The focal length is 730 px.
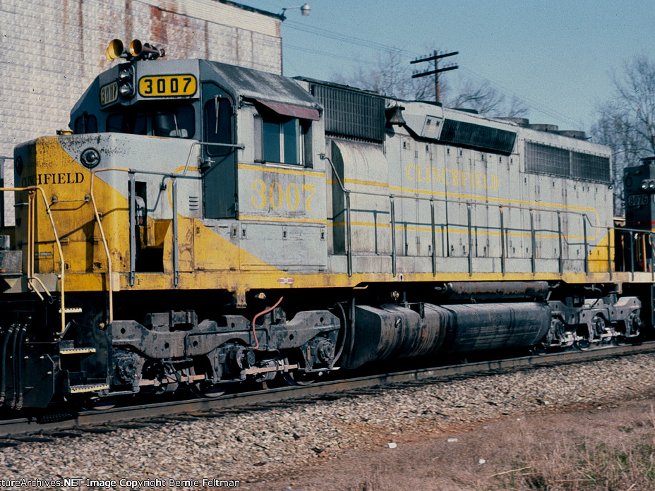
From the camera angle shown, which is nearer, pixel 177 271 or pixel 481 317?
pixel 177 271

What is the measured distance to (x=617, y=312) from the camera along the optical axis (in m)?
13.8

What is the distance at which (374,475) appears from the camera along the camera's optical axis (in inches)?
206

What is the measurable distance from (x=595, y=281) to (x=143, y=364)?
8.63 m

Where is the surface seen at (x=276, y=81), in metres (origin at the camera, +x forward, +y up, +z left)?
(8.67, 1.96, 0.61)

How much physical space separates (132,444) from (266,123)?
3.76m

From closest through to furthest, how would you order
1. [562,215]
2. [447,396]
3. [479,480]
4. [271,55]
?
[479,480] < [447,396] < [562,215] < [271,55]

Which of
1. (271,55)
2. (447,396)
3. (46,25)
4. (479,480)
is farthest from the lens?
(271,55)

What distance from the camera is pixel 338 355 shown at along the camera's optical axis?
909cm

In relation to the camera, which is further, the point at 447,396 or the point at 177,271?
the point at 447,396

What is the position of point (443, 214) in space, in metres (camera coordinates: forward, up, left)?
(11.01, 0.47, -1.76)

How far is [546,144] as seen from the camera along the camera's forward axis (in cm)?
1324

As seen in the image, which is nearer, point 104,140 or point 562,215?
point 104,140

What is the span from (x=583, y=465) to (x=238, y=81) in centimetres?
517

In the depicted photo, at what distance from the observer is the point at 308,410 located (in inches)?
298

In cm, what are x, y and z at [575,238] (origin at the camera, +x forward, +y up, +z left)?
(1352, 13, -463)

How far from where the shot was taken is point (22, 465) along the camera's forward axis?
18.0ft

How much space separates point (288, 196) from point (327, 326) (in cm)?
173

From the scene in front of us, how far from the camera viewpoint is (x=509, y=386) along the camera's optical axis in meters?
9.37

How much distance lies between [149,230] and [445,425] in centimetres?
364

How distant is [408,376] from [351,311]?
1.45m

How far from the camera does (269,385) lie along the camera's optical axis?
922 centimetres

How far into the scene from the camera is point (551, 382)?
9.80 meters
